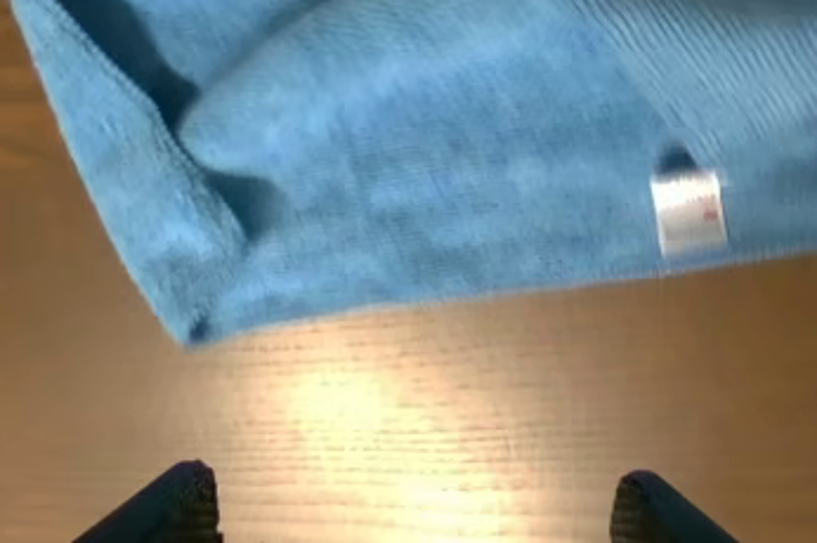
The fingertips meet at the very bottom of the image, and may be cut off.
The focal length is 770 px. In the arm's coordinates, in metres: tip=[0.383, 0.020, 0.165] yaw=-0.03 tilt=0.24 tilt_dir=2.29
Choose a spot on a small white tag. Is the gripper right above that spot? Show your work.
Small white tag: pixel (685, 192)
Spot straight below the gripper: (502, 225)
Gap right in the picture: about 0.059 m
Gap up in the picture: about 0.014 m
Picture right, in the arm's axes = (cos(yaw), sin(yaw)) = (cos(-0.03), sin(-0.03)) = (1.000, -0.030)
Picture up, in the arm's axes = (-sin(yaw), cos(yaw)) = (0.030, 1.000)
Move = gap right * picture right + gap up * picture up = 0.059 * (1.000, -0.030) + 0.014 * (0.030, 1.000) = (0.059, 0.012) m
New position = tip + move = (0.383, 0.020) + (0.059, 0.012) = (0.442, 0.032) m
Distance to move = sqrt(0.059^2 + 0.012^2) = 0.060 m
Lined up (within 0.02 m)? 0.060 >= 0.02, so no
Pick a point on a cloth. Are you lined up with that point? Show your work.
Cloth: pixel (390, 34)
Spot straight below the gripper: (502, 225)
Gap right in the picture: about -0.034 m
Gap up in the picture: about 0.062 m
Picture right, in the arm's axes = (cos(yaw), sin(yaw)) = (cos(-0.03), sin(-0.03)) = (1.000, -0.030)
Picture up, in the arm's axes = (-sin(yaw), cos(yaw)) = (0.030, 1.000)
Move = gap right * picture right + gap up * picture up = -0.034 * (1.000, -0.030) + 0.062 * (0.030, 1.000) = (-0.032, 0.063) m
New position = tip + move = (0.383, 0.020) + (-0.032, 0.063) = (0.351, 0.083) m
Distance to move = sqrt((-0.032)^2 + 0.063^2) = 0.071 m
Lined up (within 0.02 m)? 0.071 >= 0.02, so no
